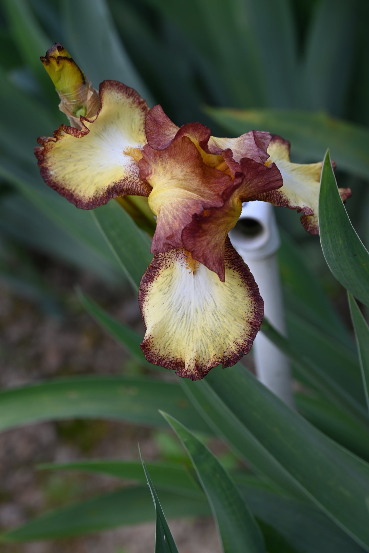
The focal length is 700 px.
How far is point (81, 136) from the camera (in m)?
0.323
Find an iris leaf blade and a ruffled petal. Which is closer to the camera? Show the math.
Iris leaf blade: pixel (120, 243), depth ≈ 41.2 cm
Ruffled petal: pixel (198, 312), depth ≈ 30.6 cm
Compare the depths: 30.6 < 41.2
Answer: ruffled petal
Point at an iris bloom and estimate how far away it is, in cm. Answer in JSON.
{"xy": [185, 210], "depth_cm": 29.8}
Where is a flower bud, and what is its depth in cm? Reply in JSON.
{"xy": [71, 85], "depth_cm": 32.3}
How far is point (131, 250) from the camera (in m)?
0.412
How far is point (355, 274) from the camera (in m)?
0.359
